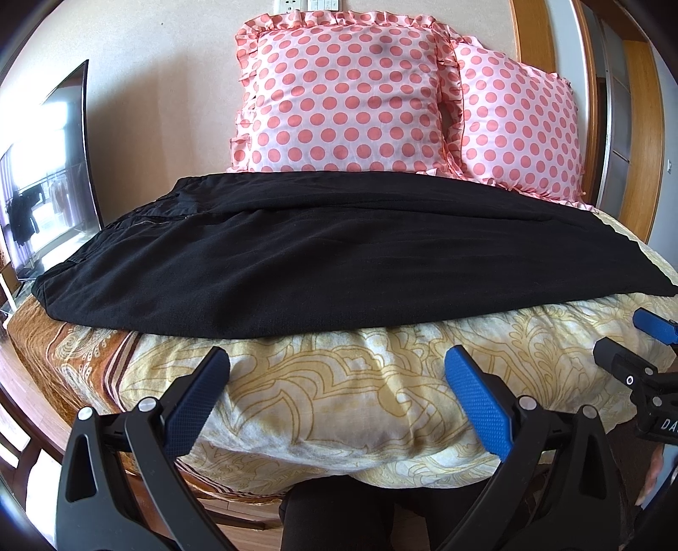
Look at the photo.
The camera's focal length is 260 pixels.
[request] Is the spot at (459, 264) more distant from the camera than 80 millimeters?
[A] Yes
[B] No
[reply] A
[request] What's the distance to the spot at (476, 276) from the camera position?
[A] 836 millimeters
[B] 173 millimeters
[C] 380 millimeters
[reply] B
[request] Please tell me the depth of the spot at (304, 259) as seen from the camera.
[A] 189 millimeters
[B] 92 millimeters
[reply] A
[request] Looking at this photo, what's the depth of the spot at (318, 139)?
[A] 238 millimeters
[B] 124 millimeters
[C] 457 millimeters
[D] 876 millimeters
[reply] C
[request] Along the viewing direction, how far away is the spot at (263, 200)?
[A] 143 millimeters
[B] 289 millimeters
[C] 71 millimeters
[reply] B
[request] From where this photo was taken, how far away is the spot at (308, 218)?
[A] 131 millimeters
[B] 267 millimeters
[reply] B
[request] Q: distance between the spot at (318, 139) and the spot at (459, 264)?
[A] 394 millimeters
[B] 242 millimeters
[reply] A
